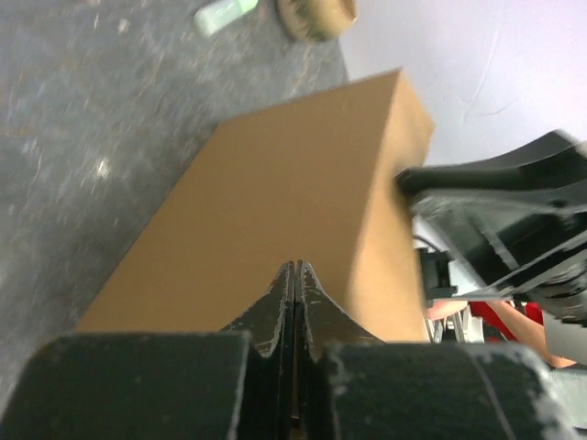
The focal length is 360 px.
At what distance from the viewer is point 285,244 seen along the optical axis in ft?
0.605

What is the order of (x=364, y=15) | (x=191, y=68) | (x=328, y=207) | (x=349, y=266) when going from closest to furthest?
(x=349, y=266) → (x=328, y=207) → (x=191, y=68) → (x=364, y=15)

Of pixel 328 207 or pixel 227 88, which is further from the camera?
pixel 227 88

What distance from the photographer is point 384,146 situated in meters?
0.206

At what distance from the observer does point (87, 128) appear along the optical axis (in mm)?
245

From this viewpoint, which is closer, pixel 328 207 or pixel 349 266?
pixel 349 266

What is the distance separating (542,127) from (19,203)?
769 millimetres

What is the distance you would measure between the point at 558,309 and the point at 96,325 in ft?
1.088

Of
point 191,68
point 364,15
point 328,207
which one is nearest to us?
point 328,207

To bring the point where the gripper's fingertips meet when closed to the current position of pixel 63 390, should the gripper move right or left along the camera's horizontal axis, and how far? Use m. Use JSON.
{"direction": "left", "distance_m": 0.019}

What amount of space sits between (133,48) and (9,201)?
0.510 ft

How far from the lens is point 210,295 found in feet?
0.604

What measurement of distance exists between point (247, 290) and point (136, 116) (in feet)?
0.611

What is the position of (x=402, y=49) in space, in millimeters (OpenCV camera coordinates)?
(198, -327, 682)

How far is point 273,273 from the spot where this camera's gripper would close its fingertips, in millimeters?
28

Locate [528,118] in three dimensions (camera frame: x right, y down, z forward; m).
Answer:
(0.421, -0.188, 0.651)

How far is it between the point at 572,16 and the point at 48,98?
730 millimetres

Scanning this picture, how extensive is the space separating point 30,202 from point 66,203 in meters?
0.020

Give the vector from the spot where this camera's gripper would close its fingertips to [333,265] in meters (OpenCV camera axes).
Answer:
(0.017, 0.001, 0.013)

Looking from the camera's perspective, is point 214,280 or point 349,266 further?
point 214,280

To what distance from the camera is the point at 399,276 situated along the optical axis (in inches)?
7.33

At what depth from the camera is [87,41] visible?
0.252 metres

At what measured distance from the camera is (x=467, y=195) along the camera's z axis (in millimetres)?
198

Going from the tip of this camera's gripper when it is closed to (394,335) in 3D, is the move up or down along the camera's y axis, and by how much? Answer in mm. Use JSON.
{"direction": "down", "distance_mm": 35}

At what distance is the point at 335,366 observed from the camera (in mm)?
32

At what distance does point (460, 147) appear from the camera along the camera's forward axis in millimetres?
718

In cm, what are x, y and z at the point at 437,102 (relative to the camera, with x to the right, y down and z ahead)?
(27.1, -23.3, 69.9)
